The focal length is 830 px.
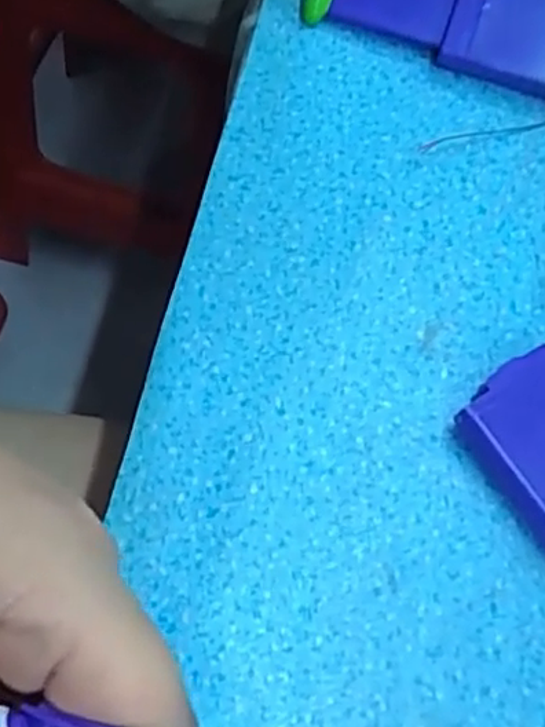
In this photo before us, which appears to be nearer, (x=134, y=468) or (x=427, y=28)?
(x=134, y=468)

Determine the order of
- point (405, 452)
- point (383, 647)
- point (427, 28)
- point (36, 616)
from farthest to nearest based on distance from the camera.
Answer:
point (427, 28) > point (405, 452) > point (383, 647) > point (36, 616)

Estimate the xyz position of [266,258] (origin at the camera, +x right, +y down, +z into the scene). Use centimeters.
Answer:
(-0.2, -3.5, 27.4)

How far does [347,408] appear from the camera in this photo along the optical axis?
0.833ft

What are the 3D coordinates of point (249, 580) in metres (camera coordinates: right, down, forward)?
(-0.006, 0.059, 0.230)

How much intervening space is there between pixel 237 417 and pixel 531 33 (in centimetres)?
18.5

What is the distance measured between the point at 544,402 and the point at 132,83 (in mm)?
1113

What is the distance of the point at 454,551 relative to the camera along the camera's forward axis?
23.8 centimetres

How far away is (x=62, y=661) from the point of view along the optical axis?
0.136 metres

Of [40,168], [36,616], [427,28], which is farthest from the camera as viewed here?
[40,168]

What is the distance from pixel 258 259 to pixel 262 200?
0.024m

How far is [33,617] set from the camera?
0.136 m

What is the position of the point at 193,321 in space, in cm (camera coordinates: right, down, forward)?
(-2.5, -1.3, 26.1)

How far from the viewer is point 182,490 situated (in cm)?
23.8

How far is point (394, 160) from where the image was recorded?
0.295 meters

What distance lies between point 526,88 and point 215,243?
0.445 ft

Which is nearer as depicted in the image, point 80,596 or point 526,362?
point 80,596

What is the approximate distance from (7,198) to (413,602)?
0.871m

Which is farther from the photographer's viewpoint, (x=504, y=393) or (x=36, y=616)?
(x=504, y=393)

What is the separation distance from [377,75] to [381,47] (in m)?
0.011

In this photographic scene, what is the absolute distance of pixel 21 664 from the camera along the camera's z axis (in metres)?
0.140

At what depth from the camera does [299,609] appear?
0.748ft

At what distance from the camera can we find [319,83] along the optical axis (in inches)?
12.09
